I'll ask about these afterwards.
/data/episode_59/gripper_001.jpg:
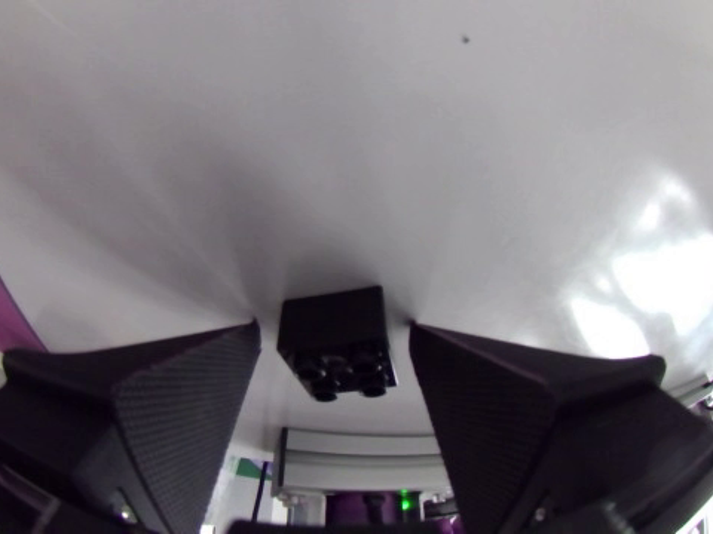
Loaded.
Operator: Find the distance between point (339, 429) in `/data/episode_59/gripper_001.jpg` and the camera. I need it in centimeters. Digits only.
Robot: 19.2
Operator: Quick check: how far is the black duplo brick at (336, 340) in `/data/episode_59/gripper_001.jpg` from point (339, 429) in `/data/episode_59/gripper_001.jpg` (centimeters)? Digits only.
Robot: 12.9
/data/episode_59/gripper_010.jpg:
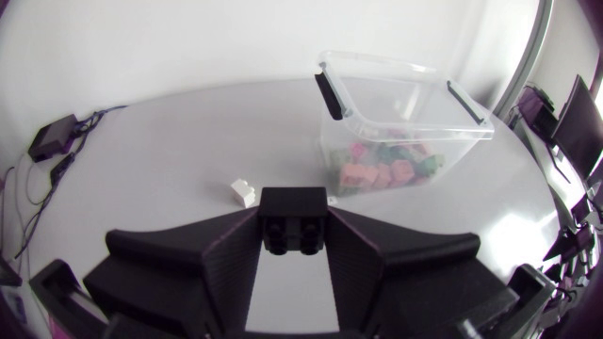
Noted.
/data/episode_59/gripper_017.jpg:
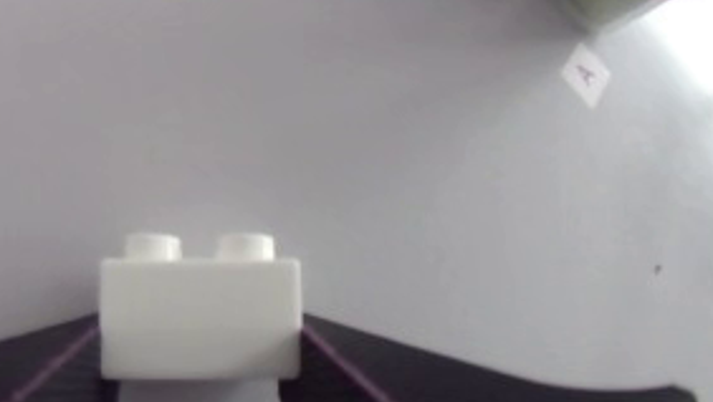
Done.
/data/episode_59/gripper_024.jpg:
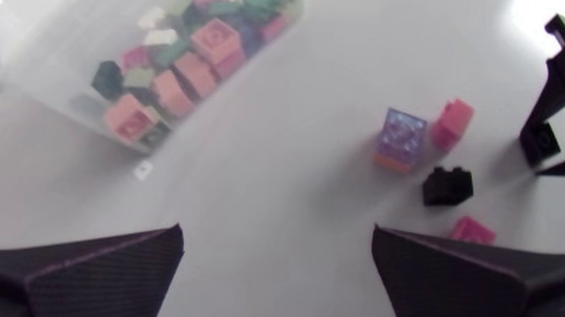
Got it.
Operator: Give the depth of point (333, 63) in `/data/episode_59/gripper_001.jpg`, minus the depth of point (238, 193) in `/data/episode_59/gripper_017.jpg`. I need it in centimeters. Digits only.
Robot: -6.5
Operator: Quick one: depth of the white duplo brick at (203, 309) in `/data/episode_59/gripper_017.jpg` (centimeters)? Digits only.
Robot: 8.0
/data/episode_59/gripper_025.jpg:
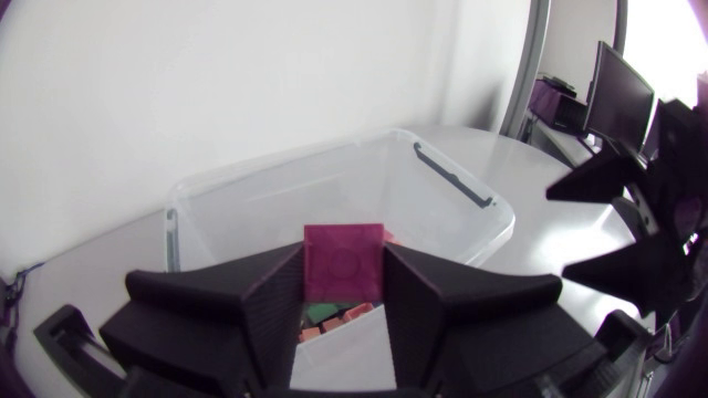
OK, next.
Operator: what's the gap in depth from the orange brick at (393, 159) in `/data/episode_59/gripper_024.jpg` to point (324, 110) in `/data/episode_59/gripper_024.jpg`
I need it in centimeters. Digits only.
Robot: 4.6
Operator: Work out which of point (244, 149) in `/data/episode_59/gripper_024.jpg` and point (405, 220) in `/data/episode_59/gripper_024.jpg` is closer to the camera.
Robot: point (405, 220) in `/data/episode_59/gripper_024.jpg`
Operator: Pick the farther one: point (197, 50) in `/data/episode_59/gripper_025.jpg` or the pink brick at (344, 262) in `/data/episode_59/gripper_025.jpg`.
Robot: point (197, 50) in `/data/episode_59/gripper_025.jpg`
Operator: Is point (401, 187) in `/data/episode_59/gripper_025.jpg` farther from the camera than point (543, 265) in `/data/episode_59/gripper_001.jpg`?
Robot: Yes
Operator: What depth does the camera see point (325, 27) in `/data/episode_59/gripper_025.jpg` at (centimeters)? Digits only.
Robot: 43.5
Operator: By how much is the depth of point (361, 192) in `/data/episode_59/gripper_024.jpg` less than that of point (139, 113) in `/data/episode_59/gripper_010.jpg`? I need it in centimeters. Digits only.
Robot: 21.7
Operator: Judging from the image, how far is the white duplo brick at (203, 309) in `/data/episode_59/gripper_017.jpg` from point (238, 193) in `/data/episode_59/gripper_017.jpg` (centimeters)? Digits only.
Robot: 4.8
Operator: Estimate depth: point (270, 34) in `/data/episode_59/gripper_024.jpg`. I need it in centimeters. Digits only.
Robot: 29.5
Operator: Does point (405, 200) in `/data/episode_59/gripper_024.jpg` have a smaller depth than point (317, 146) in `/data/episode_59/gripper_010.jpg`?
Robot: Yes
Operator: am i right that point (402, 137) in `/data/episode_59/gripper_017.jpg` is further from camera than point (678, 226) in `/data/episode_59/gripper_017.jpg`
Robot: No
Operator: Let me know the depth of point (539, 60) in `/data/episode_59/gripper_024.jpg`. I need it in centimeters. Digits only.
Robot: 25.9
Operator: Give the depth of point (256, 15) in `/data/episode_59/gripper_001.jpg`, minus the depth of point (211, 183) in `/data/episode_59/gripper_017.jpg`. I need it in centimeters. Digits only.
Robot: -7.2
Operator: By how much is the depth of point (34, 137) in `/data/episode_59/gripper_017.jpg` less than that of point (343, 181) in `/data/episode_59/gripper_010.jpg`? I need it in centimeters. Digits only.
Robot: 19.5
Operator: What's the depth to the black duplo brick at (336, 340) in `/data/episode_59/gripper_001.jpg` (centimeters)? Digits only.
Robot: 9.2
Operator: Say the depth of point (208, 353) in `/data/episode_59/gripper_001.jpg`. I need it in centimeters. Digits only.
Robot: 7.2
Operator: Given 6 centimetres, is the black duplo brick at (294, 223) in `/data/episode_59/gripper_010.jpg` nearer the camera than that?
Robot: No
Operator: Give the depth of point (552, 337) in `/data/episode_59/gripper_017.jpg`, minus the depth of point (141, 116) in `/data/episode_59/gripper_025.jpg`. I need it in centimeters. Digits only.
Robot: -16.7
